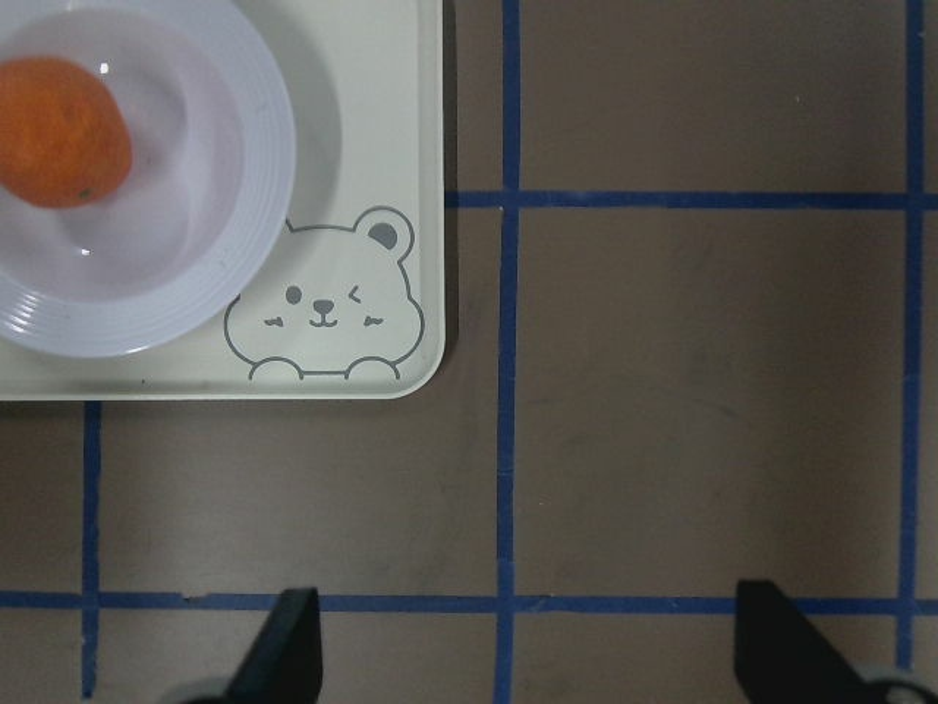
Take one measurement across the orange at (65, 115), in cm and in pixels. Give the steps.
Actual span ≈ 7.5 cm
Endpoints: (65, 60), (65, 207)
Span in pixels = 207 - 60 = 147 px
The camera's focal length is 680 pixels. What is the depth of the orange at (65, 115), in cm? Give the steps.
Depth = focal length * actual span / span in pixels = 680 * 7.5 / 147 = 34.7 cm
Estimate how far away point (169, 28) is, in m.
0.395
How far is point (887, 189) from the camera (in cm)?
39.5
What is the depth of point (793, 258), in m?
0.396
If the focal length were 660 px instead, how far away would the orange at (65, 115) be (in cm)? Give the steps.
Depth = focal length * actual span / span in pixels = 660 * 7.5 / 147 = 33.7 cm
